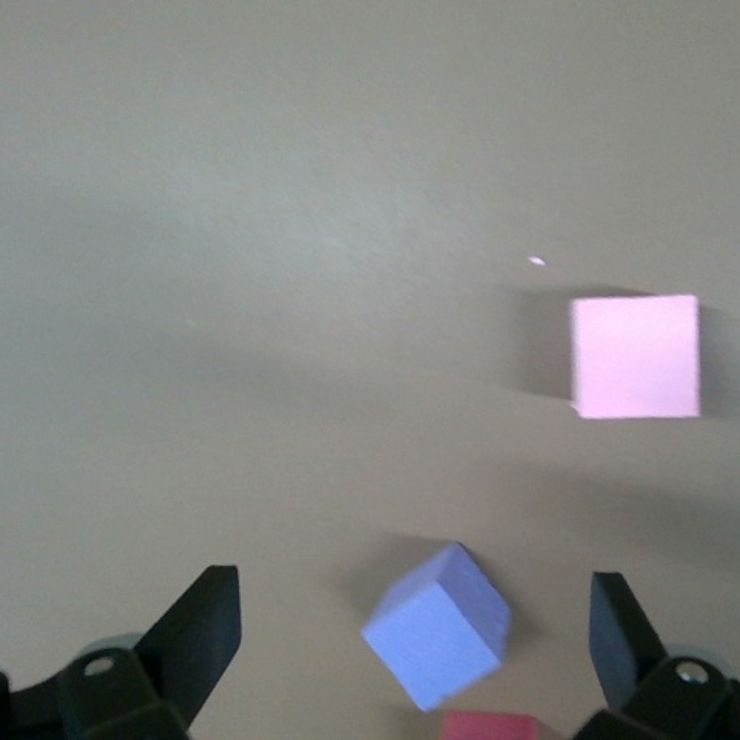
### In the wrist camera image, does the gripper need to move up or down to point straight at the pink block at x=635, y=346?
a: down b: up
b

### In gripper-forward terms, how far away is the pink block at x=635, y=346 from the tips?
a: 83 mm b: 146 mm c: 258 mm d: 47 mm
b

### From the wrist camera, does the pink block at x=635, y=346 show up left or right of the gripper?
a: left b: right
b

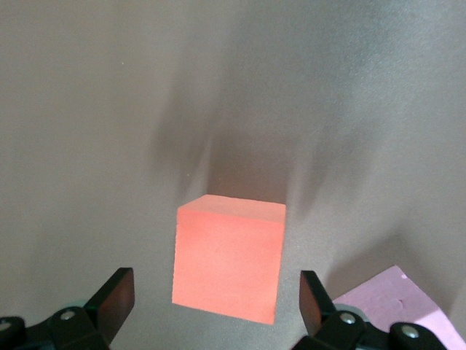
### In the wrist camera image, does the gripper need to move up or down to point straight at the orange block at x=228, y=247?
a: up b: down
a

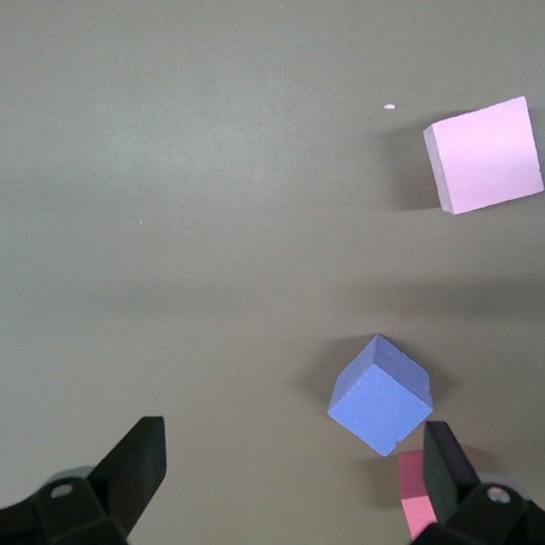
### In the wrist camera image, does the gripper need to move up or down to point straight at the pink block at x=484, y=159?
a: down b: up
b

